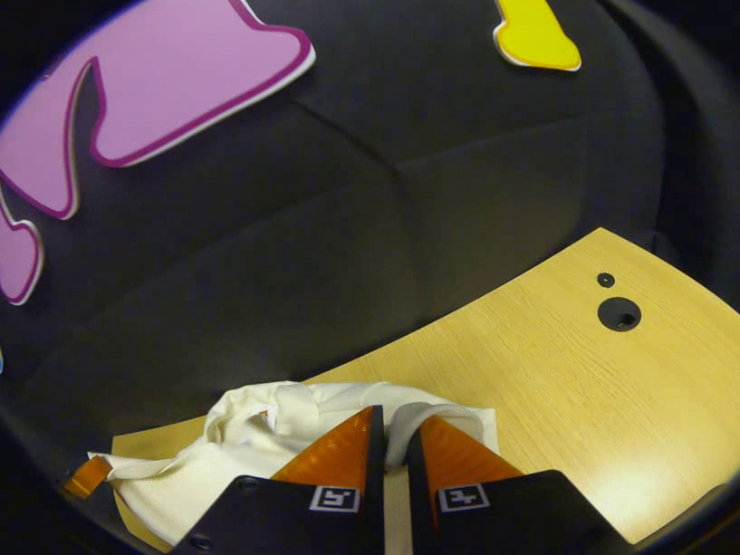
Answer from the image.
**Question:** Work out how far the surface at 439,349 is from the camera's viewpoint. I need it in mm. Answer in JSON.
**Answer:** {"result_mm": 332}

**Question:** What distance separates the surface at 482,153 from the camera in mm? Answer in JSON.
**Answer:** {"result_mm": 237}

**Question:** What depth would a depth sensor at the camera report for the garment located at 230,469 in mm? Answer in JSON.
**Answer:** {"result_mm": 240}

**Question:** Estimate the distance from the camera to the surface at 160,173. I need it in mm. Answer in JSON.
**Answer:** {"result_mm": 154}

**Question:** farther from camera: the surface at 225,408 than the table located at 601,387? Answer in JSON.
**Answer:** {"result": true}

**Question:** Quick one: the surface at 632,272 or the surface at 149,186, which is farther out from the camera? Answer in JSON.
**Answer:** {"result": "surface at 632,272"}

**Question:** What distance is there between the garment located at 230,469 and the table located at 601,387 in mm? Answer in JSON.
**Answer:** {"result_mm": 421}

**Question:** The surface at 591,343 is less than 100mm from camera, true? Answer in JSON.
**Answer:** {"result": false}

